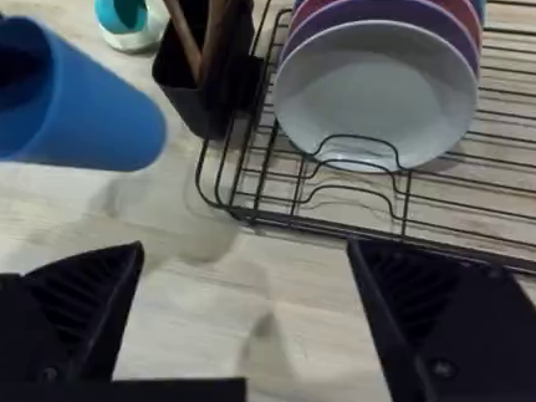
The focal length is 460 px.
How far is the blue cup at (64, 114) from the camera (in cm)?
23.6
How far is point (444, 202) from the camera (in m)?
0.459
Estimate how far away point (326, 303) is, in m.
0.443
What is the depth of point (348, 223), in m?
0.466
